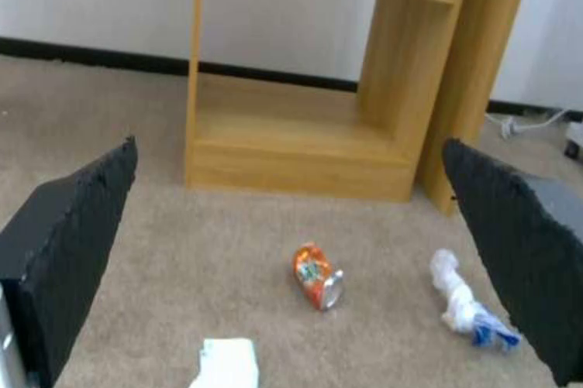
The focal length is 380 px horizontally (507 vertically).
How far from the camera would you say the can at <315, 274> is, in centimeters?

Roughly 67.9 cm from the viewpoint.

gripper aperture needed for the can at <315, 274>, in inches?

About 2.6 in, judging by the image.

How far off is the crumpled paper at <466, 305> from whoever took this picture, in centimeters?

The depth is 65.6 cm.

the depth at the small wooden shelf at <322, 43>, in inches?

It's roughly 55.8 in from the lens.

